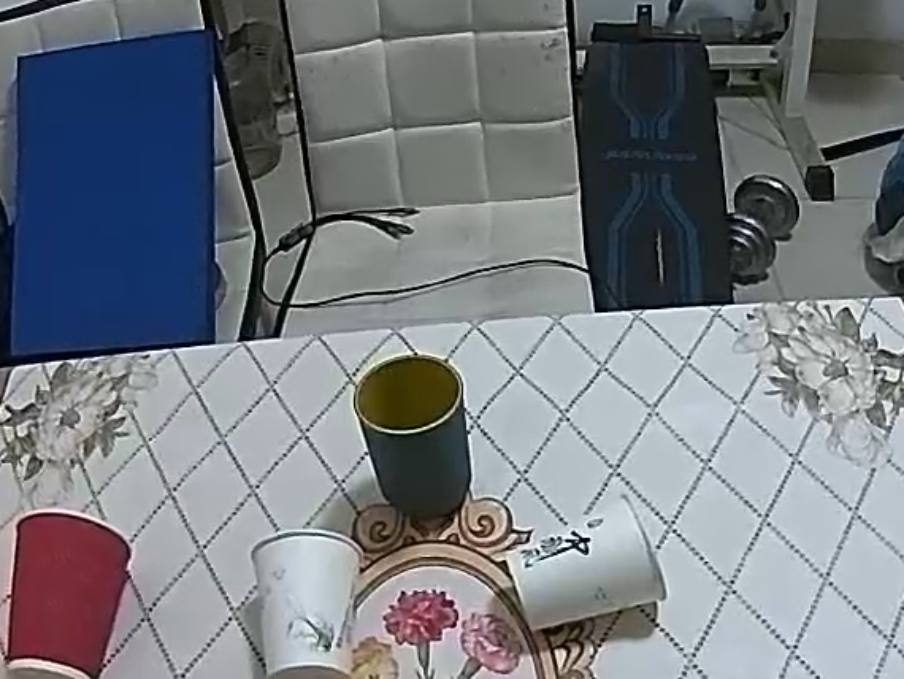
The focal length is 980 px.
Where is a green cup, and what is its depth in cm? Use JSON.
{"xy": [409, 406], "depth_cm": 68.4}
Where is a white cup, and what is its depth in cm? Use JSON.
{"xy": [305, 571], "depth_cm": 61.4}
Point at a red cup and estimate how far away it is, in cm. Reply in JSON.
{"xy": [67, 578], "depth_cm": 60.8}
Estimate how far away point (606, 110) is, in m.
2.098
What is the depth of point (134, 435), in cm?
78.1
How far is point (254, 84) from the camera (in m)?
2.268
